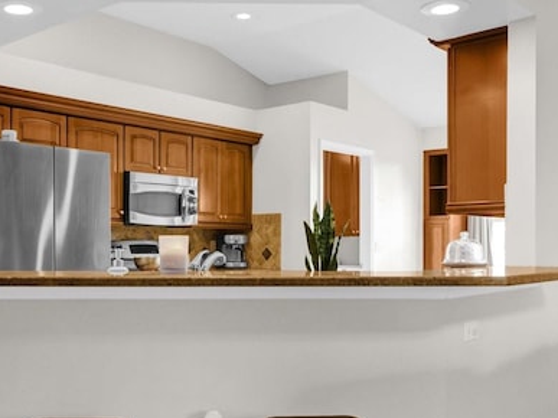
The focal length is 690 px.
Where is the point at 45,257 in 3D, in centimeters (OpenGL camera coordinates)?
(-141, -29, -405)

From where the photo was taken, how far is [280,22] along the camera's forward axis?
18.6ft

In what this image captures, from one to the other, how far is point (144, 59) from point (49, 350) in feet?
12.7

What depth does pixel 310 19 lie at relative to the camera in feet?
18.5

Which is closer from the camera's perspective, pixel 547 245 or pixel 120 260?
pixel 547 245

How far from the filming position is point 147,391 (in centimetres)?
224

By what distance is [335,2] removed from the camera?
2925 mm

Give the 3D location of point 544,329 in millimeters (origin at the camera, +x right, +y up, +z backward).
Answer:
(1223, -560, -3286)

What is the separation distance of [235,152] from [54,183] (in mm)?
2359

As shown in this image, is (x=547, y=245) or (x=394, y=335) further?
(x=547, y=245)

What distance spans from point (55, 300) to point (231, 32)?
4088 mm

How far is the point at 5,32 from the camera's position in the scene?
10.3 ft

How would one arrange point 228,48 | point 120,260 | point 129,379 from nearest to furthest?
1. point 129,379
2. point 120,260
3. point 228,48

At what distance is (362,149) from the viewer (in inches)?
266

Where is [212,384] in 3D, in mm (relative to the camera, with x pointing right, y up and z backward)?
(-223, -590, -2281)

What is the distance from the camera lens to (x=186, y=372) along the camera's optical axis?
7.44ft

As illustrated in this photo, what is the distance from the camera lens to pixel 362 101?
22.1ft

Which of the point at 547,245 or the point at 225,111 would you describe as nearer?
the point at 547,245

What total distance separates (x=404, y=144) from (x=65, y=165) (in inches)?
164

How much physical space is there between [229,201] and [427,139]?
8.67 feet

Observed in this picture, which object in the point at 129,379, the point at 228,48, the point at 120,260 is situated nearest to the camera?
the point at 129,379

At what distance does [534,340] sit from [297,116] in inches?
134

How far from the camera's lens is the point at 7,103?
4426mm
